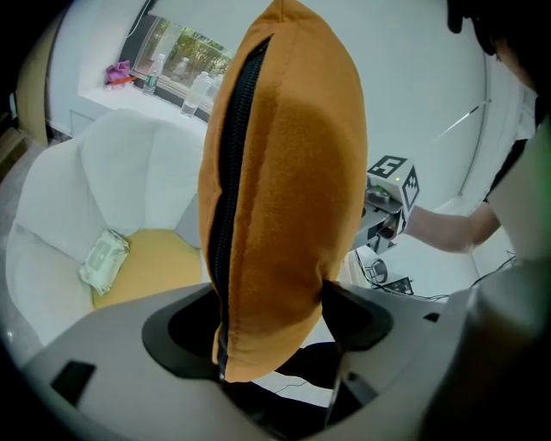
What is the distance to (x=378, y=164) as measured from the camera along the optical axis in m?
0.175

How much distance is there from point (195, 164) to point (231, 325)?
49.3cm

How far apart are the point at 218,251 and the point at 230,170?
0.040 m

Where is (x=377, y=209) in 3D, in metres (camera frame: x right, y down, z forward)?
(0.140, -0.013, 0.154)

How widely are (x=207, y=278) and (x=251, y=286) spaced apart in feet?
1.537

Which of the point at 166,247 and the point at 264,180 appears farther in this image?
the point at 166,247

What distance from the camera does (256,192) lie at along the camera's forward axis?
0.055 m

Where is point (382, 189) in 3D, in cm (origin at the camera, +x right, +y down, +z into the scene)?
(15.2, -4.2, 15.4)

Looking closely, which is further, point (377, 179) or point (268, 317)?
point (377, 179)

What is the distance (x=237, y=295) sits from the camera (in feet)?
0.201

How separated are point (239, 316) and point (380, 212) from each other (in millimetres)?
193

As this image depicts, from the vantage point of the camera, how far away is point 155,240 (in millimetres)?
369

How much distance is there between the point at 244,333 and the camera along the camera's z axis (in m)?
0.066

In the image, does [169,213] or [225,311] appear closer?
[225,311]

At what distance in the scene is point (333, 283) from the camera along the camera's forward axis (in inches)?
2.81

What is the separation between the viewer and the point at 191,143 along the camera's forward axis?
0.362m

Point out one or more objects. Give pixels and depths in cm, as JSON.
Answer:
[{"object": "cushion", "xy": [284, 172], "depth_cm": 5.4}]

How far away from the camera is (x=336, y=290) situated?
0.208 feet
